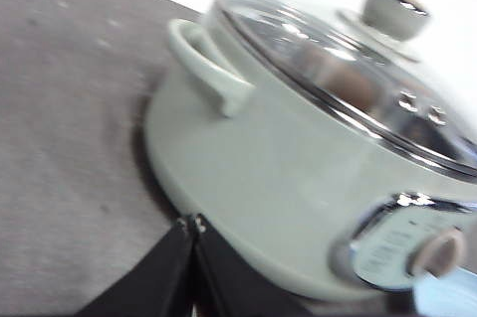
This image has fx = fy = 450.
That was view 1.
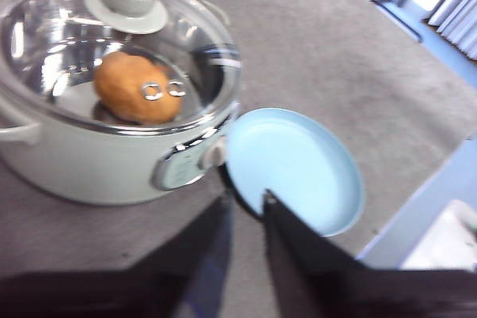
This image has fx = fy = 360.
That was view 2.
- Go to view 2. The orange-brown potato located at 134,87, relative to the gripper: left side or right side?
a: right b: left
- b
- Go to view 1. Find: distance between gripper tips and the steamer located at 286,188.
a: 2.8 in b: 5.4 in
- b
